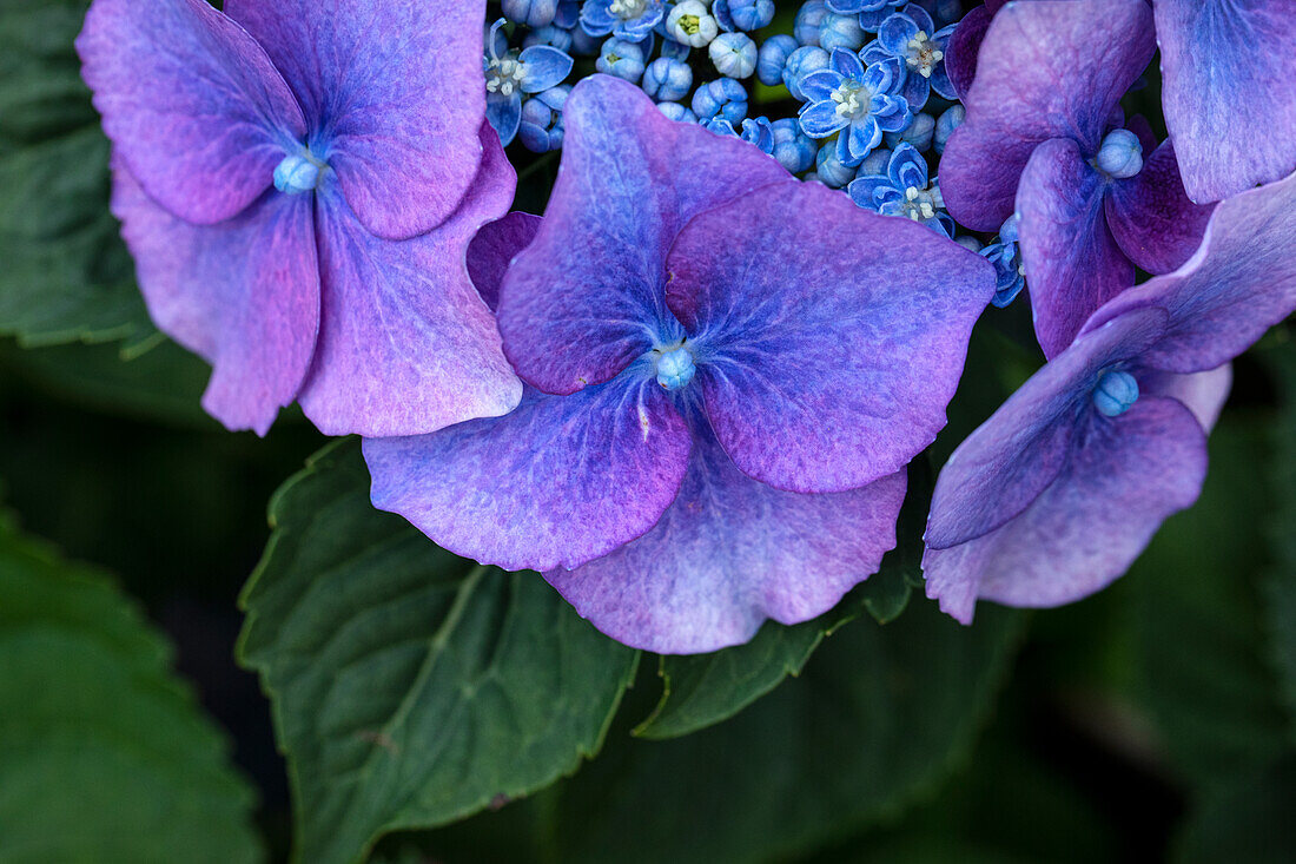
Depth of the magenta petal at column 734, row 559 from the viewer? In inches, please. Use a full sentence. The z-distance from the camera to the magenta petal at column 734, row 559 is 5.4 inches.
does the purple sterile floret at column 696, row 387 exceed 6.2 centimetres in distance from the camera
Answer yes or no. Yes.
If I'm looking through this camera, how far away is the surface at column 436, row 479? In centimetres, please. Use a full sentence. In camera coordinates, the surface at column 436, row 479 has a depth of 13.1 centimetres.
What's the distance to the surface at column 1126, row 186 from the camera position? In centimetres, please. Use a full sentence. The depth of the surface at column 1126, row 186 is 13.3 centimetres.
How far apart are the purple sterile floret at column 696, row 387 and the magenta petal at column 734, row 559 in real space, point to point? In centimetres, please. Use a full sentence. From the purple sterile floret at column 696, row 387 to the magenta petal at column 734, row 559 it is 1.4 centimetres.
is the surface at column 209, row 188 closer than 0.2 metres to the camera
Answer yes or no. Yes.
